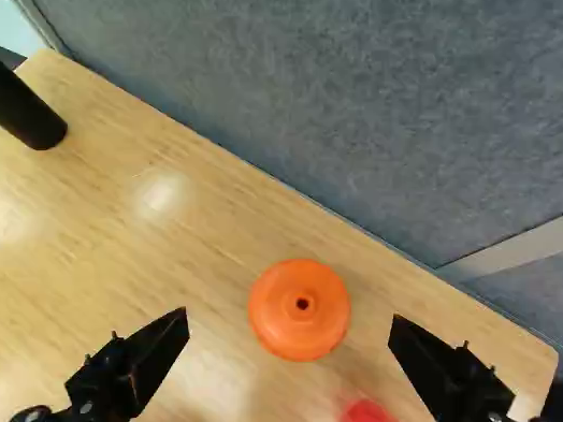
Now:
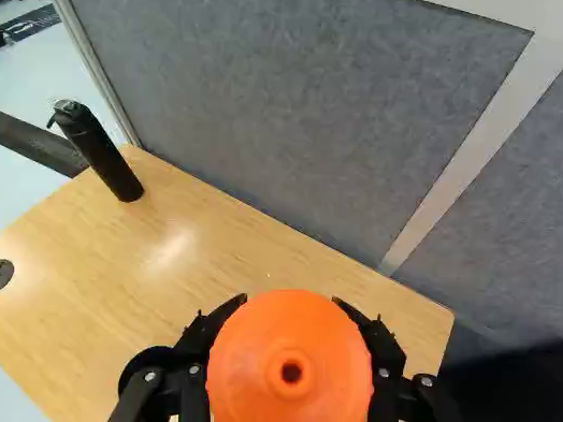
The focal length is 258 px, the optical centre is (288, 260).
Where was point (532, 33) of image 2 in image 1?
out of view
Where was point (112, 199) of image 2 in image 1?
[14, 146]
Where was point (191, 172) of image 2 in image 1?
[145, 94]
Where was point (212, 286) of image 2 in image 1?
[177, 300]
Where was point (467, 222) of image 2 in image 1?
out of view
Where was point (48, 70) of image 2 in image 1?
out of view
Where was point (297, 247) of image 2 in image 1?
[315, 233]
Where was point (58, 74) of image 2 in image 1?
out of view
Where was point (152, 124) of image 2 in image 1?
[63, 4]
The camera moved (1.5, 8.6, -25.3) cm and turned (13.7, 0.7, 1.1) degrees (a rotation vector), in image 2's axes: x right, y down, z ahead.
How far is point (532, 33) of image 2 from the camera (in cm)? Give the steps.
Same point in image 1: out of view, so can't triangulate
Depth ≈ 23.6 cm
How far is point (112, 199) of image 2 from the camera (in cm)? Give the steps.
Same point in image 1: (14, 146)
Lens distortion: too large to triangulate
Depth ≈ 71.1 cm
